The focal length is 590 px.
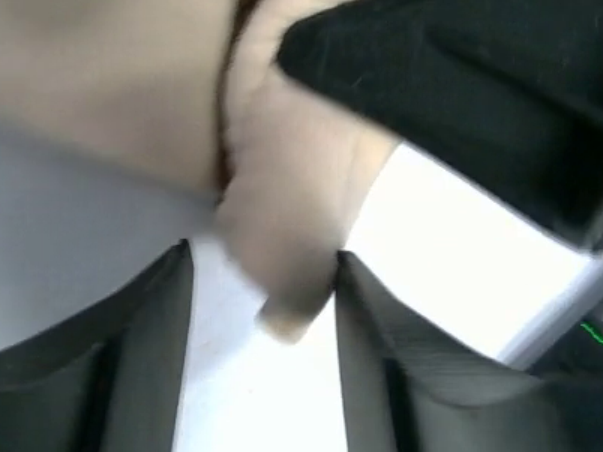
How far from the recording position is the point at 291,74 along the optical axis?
5.28 inches

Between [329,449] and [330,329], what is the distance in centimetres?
7.4

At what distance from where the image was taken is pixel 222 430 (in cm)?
21.4

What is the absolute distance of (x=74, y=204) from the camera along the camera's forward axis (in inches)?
5.43

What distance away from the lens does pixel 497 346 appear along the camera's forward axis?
386 mm

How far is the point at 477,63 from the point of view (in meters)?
0.122

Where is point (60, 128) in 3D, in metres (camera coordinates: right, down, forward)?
(-0.051, -0.020, 0.121)

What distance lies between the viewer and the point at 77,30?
0.365 ft

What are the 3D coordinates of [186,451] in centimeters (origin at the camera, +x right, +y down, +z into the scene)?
(-3.9, 7.7, 20.4)

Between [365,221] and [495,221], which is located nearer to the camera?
[365,221]

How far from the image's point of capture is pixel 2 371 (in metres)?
0.072

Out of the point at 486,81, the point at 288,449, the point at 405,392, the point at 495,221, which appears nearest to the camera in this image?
the point at 405,392

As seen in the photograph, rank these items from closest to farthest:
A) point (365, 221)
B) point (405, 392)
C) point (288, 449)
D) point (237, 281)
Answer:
point (405, 392) < point (237, 281) < point (365, 221) < point (288, 449)

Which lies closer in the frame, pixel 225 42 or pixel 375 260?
pixel 225 42

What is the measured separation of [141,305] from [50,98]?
0.047 metres

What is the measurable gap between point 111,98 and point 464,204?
0.192 m

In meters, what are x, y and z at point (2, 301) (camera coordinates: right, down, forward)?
(-0.070, 0.017, 0.135)

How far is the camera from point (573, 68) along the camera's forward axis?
0.117 m

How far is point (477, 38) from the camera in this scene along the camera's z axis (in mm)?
121

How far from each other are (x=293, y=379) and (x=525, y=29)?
0.160 m

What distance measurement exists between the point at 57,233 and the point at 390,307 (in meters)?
0.081

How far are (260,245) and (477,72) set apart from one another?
62 mm

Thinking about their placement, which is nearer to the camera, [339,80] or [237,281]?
[339,80]
